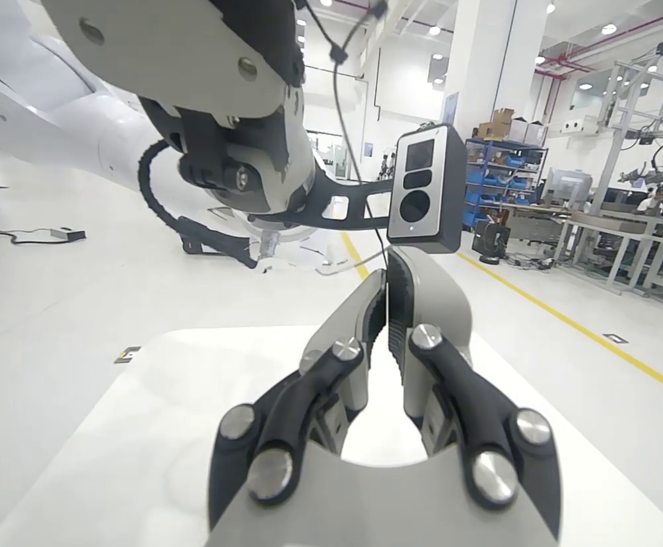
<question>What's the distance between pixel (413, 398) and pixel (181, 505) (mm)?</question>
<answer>319mm</answer>
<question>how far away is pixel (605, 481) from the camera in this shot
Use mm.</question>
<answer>I'd say 287mm.</answer>
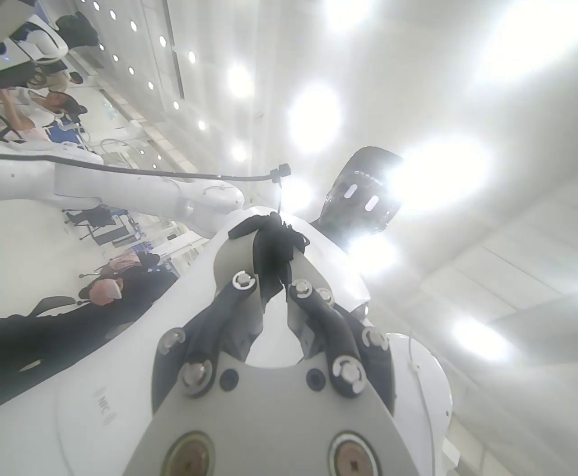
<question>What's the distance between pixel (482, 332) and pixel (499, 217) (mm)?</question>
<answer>2123mm</answer>
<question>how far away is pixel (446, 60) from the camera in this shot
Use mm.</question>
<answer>I'd say 2467mm.</answer>
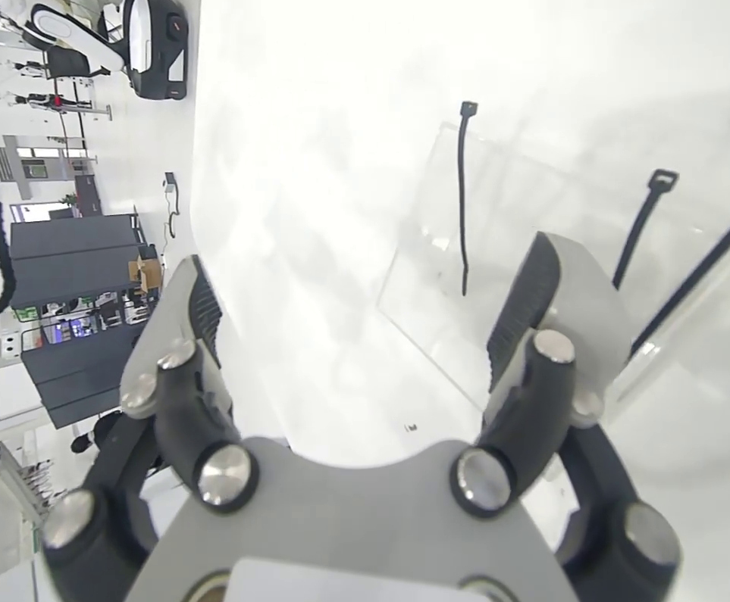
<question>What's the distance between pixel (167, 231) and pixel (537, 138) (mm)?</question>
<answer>4625mm</answer>
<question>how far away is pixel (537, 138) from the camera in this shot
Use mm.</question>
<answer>I'd say 129mm.</answer>
